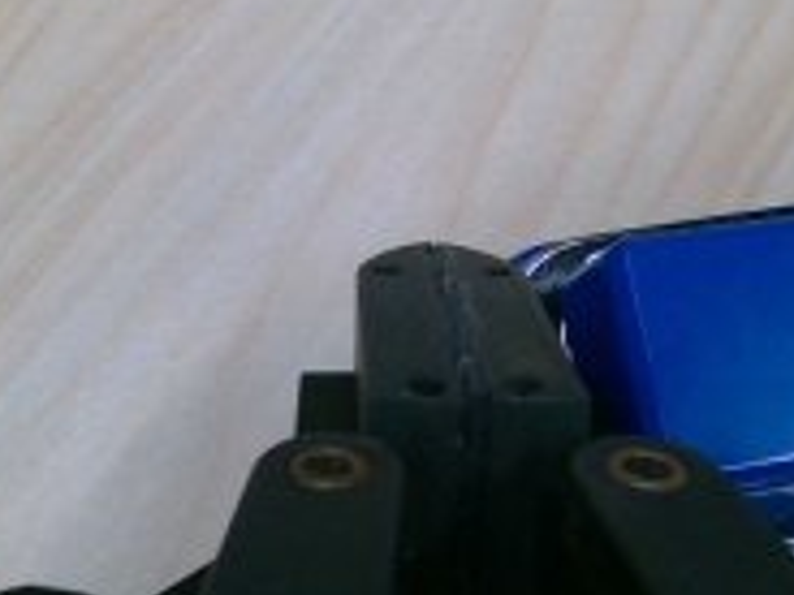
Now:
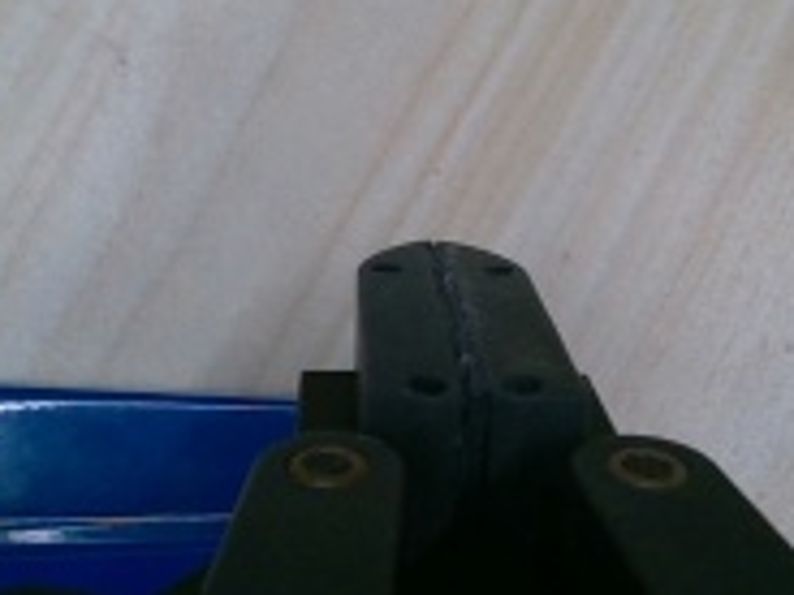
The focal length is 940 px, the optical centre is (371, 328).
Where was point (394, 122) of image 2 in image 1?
out of view
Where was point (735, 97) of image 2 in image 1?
out of view
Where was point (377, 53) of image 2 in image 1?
out of view
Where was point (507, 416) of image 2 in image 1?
on the gripper
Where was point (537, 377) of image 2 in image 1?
on the gripper
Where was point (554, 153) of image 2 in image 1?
out of view
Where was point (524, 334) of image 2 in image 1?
on the gripper
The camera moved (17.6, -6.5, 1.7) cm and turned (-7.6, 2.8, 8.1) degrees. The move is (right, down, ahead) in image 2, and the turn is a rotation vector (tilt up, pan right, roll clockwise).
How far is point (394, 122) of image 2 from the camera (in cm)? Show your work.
Same point in image 1: out of view, so can't triangulate
Depth by eye ~ 13.4 cm
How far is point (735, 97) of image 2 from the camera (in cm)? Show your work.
Same point in image 1: out of view, so can't triangulate
Depth by eye ~ 13.4 cm
